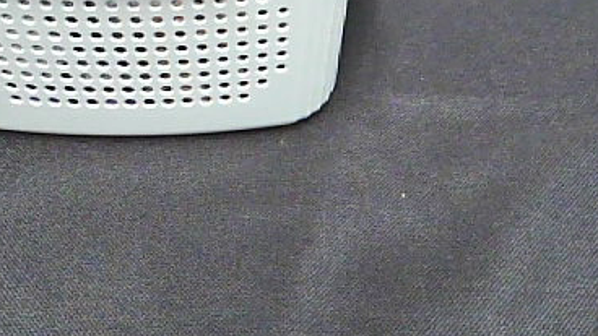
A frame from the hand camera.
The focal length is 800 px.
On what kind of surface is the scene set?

A dark grey woven fabric

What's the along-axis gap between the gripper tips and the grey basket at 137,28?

28.3 centimetres

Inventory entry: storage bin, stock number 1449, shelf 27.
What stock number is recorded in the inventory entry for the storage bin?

Stock number 1449

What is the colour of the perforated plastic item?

The perforated plastic item is a pale greenish white.

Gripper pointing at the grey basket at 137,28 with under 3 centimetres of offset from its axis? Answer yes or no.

No

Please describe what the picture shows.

The picture shows part of a pale plastic basket with rows of small holes, resting on dark grey fabric.

